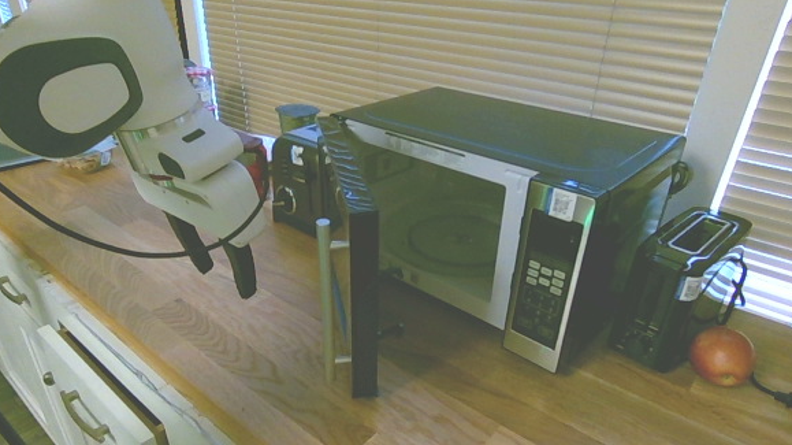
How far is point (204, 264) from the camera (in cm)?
66.6
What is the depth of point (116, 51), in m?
0.423
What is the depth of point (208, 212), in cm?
52.8
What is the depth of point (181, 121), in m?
0.495
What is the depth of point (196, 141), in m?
0.490
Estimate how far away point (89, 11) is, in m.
0.417
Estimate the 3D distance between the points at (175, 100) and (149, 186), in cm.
14.3
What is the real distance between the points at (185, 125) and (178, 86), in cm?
3.4
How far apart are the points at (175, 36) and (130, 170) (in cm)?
18.7
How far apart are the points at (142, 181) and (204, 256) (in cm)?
11.5
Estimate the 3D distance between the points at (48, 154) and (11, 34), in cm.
8.8
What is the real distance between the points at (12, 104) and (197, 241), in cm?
28.2
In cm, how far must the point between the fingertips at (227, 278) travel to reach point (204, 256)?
4.3
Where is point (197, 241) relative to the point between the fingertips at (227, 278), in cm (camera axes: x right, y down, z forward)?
-3.6, -4.4, -0.1
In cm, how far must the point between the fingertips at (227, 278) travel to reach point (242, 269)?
6.8
